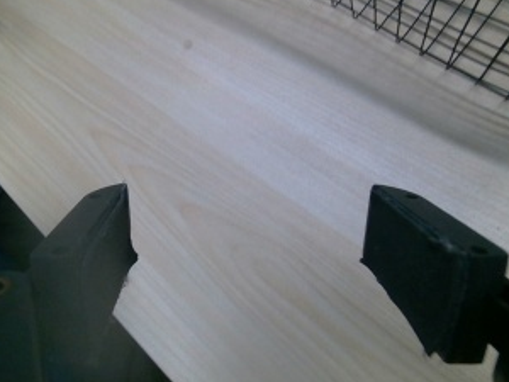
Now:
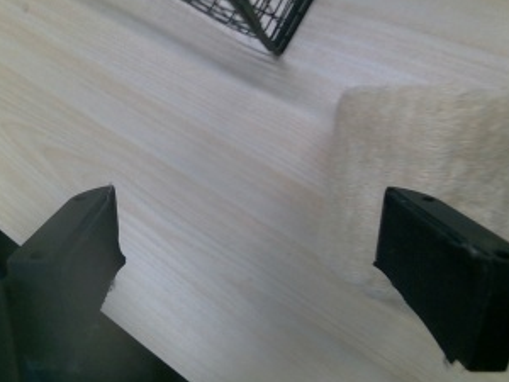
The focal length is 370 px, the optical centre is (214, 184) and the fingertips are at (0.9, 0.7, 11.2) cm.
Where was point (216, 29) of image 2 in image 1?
[453, 91]
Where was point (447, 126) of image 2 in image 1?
out of view
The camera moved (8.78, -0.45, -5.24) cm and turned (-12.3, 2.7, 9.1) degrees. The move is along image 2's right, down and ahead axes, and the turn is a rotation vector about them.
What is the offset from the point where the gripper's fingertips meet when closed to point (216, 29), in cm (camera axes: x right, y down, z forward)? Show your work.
Same point in image 1: (453, 91)
Lens distortion: small
Without the rotation = (453, 91) rotated by (12.3, -2.7, -9.1) degrees = (425, -34)
Disparity in x = 425 - 216 = 209 px
Pixels from centre = 425 - 214 = 211 px
Depth = (focal length * move right - pixels from centre * move ahead) / disparity = (370 * 8.78 - 211 * (-5.24)) / 209 = (3248.6 - (-1105.64)) / 209 = 4354.24 / 209 = 20.8 cm
Right of the camera = (x - centre x) * depth / focal length = (216 - 214) * 20.8 / 370 = 0.1 cm
Down from the camera = (y - centre y) * depth / focal length = (29 - 184) * 20.8 / 370 = -8.7 cm
Offset = (right, down, depth) - fingertips = (0.1, -8.7, 20.8) - (0.9, 0.7, 11.2) = (-0.8, -9.4, 9.6) cm
Between the fingers? no
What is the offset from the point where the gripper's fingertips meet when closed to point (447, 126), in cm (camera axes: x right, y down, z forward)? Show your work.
Same point in image 1: out of view, so can't triangulate
Depth by eye ~ 11.8 cm
Right of the camera = (x - centre x) * depth / focal length = (447 - 214) * 11.8 / 370 = 7.4 cm
Down from the camera = (y - centre y) * depth / focal length = (126 - 184) * 11.8 / 370 = -1.8 cm
Offset = (right, down, depth) - fingertips = (7.4, -1.8, 11.8) - (0.9, 0.7, 11.2) = (6.5, -2.5, 0.6) cm
Between the fingers? no
